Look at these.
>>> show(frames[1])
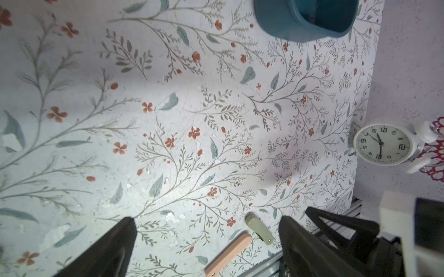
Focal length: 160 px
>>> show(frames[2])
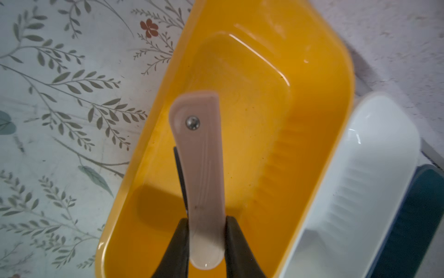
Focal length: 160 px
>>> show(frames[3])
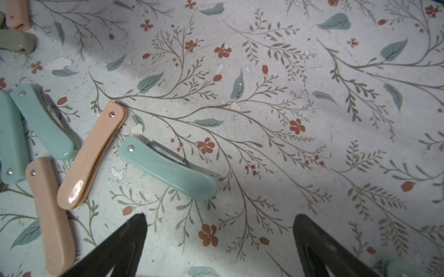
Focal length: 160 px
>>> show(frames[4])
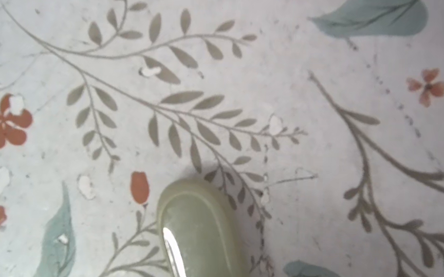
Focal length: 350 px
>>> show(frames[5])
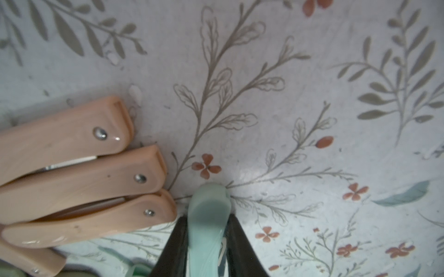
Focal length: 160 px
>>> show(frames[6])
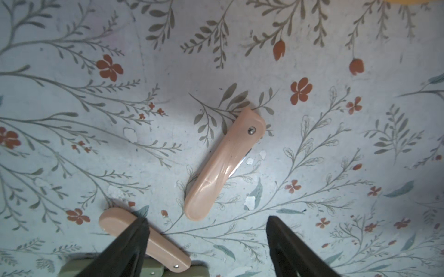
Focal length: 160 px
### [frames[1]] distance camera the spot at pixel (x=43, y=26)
0.137m

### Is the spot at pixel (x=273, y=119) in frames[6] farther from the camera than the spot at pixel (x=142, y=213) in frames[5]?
yep

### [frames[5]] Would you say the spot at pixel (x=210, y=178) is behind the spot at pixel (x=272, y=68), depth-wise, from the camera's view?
yep

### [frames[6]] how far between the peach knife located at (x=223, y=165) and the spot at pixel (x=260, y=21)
0.091m

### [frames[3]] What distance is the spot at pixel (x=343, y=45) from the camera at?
0.161m

